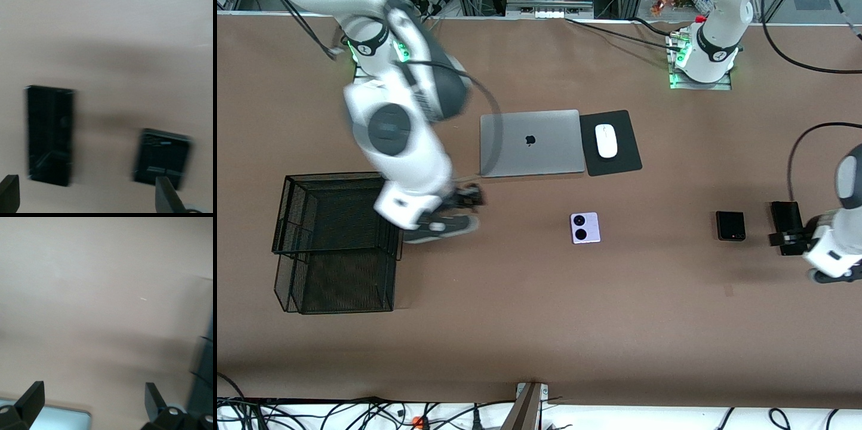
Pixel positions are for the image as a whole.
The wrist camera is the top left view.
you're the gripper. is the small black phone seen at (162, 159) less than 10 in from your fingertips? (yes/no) Yes.
